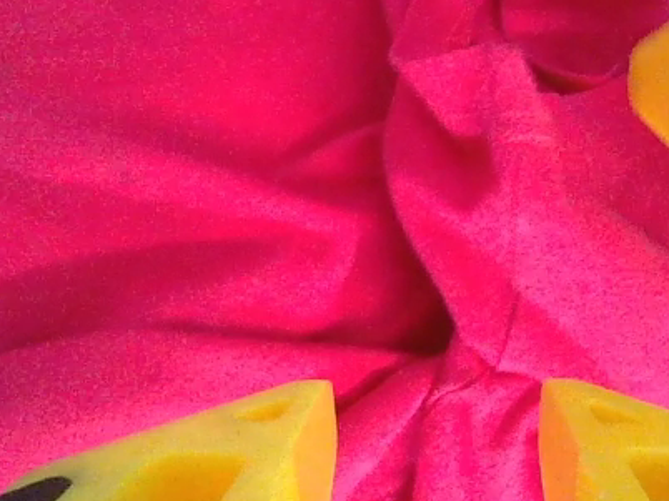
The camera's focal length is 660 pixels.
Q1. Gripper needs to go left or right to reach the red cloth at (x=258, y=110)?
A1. left

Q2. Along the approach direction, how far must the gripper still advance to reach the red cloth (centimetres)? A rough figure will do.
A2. 11 cm

